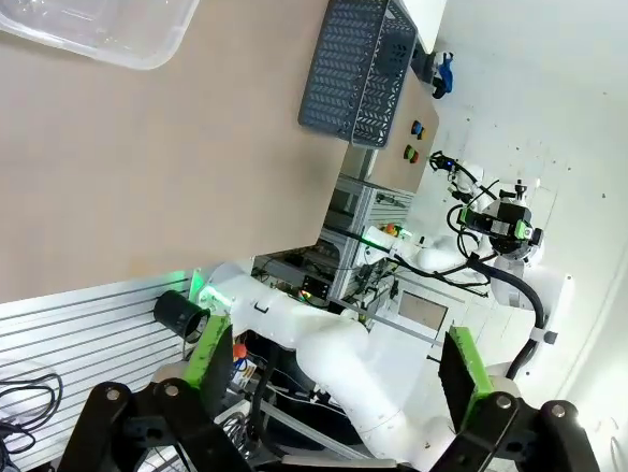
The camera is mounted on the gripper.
The depth of the spot at 134,117 is 17.1in.
The spot at 557,385 appears at a camera distance of 106.4in.
The real-world distance between the spot at 115,423 and the spot at 557,385 is approximately 141.5in.
The depth of the spot at 394,342 is 81.3in.
The spot at 318,177 is at a depth of 37.4in.
Comparing the spot at 608,136 with the spot at 265,224, the nearer to the camera is the spot at 265,224.
Taking depth into account, the spot at 134,117 and the spot at 318,177 are 22.2in apart.
